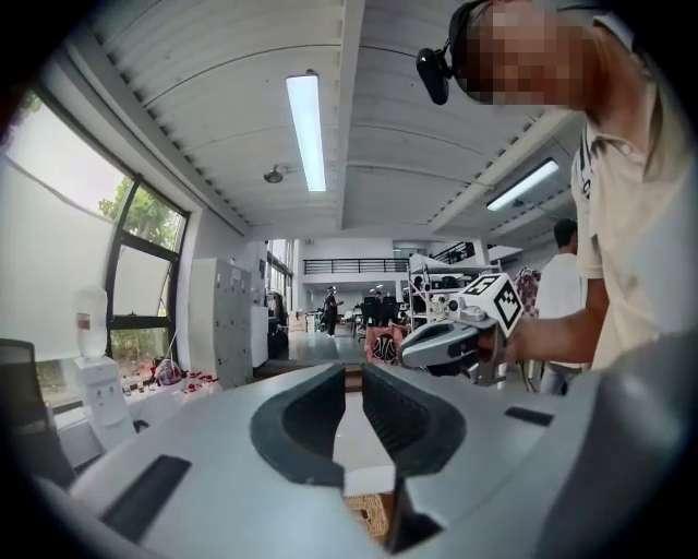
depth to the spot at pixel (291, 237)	10.3 ft
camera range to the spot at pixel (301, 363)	9.4 ft
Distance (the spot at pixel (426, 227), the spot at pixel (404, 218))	2.1 ft
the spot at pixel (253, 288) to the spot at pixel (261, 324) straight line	2.2 ft
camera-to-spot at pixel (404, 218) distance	10.3 ft
